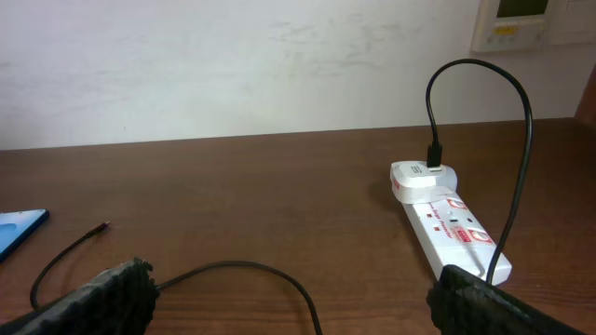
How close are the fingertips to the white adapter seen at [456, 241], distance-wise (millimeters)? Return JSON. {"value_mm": 260}
